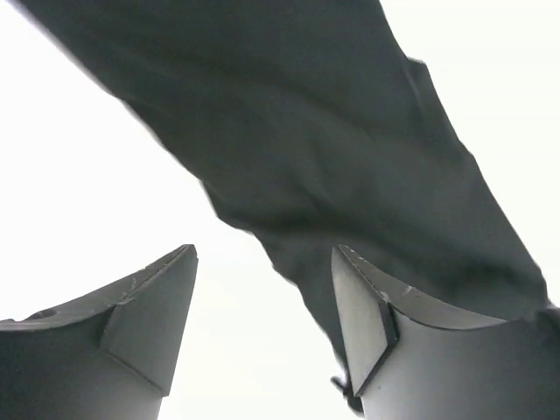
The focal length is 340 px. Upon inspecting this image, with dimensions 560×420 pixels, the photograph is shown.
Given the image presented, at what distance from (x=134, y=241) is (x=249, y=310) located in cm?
10.2

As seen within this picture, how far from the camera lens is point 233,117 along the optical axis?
230mm

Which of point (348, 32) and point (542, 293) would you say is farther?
point (542, 293)

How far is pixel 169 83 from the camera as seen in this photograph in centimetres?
21.1

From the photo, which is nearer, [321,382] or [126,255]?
[126,255]

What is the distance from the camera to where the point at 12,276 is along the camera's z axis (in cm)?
20.0

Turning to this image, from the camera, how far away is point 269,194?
0.811ft

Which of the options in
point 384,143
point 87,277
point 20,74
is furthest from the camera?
point 384,143

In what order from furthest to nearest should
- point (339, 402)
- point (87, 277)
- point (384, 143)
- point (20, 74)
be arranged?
point (339, 402) > point (384, 143) > point (87, 277) > point (20, 74)

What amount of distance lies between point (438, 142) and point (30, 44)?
29.5 cm

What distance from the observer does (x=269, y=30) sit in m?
0.225

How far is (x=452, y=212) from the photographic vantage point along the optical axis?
30.6 cm

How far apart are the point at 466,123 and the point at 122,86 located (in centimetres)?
29.0

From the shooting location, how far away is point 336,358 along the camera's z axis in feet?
1.025

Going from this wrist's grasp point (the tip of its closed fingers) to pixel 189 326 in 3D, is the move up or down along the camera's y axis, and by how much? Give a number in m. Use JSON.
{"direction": "down", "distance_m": 0.066}

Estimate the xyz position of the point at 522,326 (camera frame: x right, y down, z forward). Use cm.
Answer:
(2.9, 1.3, 4.0)

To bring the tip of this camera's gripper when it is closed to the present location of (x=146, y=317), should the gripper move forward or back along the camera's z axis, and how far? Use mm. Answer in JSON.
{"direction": "back", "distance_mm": 58}

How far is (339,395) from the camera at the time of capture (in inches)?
12.76

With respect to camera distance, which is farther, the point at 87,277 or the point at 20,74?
the point at 87,277

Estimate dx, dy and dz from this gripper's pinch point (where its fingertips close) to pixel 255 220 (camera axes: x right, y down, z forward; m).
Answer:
(-0.014, -0.013, 0.100)

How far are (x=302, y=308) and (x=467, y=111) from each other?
233mm

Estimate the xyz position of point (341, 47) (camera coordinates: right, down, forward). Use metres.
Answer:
(0.043, -0.121, 0.247)

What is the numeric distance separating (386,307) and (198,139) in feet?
0.589

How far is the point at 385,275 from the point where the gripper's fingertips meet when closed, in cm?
5.8

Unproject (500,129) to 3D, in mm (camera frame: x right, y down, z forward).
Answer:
(216, -85, 334)

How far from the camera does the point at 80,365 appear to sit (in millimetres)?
61

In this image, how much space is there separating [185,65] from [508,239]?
33.2cm
